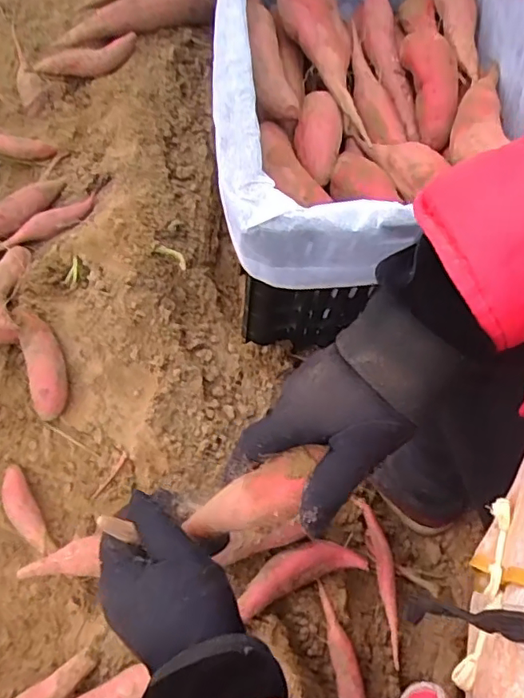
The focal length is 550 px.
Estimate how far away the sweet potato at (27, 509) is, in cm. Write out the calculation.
Opposite edges: (6, 468), (45, 554)
Actual size ≈ 9.9 cm
Apparent size = √((45 - 6)² + (554 - 468)²) = 94 px
Depth = focal length · actual size / apparent size = 550 · 9.9 / 94 = 57.9 cm
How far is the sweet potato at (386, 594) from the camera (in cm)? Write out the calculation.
Opposite edges: (356, 496), (399, 670)
Actual size ≈ 19.5 cm
Apparent size = √((399 - 356)² + (670 - 496)²) = 179 px
Depth = focal length · actual size / apparent size = 550 · 19.5 / 179 = 59.9 cm
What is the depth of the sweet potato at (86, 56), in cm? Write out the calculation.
Opposite edges: (34, 70), (136, 44)
Actual size ≈ 15.2 cm
Apparent size = √((136 - 34)² + (70 - 44)²) = 105 px
Depth = focal length · actual size / apparent size = 550 · 15.2 / 105 = 79.6 cm
